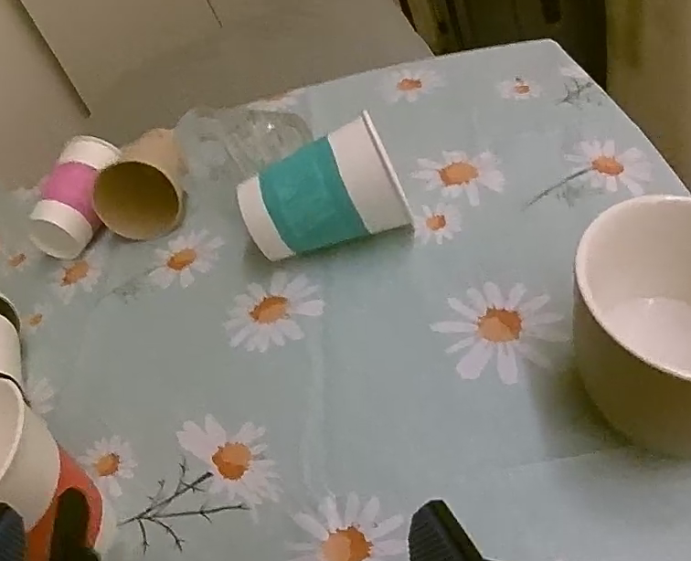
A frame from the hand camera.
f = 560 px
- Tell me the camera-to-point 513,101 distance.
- 42.8 centimetres
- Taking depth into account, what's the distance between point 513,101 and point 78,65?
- 149.1 centimetres
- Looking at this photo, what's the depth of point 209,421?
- 27.9 centimetres
